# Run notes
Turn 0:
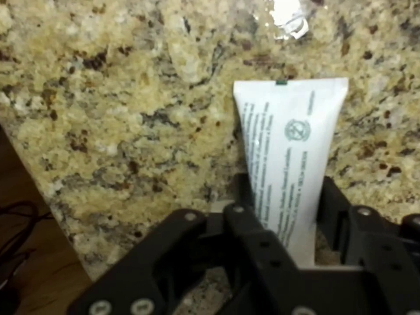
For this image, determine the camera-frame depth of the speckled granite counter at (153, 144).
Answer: about 168 mm
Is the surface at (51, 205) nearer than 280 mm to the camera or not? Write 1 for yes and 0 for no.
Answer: 1
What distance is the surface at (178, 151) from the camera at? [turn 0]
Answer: about 169 mm
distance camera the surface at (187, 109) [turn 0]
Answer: about 164 mm
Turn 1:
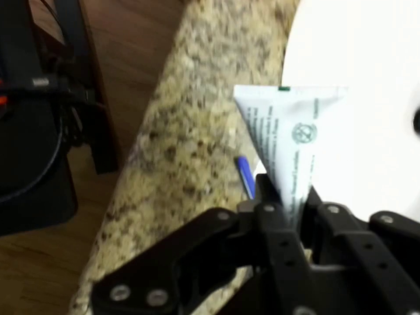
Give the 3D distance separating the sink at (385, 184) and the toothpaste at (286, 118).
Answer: about 260 mm
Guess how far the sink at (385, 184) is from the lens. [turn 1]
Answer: about 332 mm
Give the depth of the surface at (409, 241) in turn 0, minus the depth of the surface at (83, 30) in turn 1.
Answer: -939 mm
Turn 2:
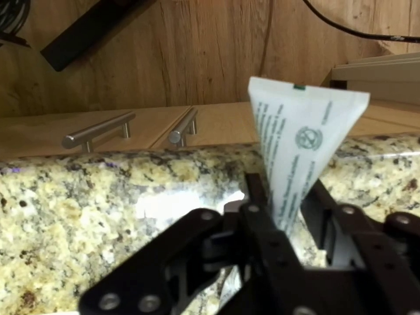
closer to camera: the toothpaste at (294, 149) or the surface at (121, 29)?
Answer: the toothpaste at (294, 149)
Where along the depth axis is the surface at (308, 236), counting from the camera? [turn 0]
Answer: about 159 mm
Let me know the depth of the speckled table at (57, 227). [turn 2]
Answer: about 197 mm
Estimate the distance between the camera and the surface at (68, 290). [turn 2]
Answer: about 208 mm
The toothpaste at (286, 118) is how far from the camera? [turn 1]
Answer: about 130 mm
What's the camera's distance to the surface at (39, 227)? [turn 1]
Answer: about 414 mm
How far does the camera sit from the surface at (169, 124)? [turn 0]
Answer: about 166 mm
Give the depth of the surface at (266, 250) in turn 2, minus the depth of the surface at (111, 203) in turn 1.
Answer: -213 mm
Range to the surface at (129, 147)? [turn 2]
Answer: about 382 mm
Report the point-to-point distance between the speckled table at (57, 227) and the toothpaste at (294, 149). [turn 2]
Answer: about 147 mm
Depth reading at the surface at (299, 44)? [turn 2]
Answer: about 992 mm
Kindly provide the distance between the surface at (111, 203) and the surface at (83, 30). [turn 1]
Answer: about 923 mm
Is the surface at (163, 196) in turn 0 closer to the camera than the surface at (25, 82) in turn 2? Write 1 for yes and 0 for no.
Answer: 1
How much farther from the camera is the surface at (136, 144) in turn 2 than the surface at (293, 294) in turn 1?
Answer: 327 mm
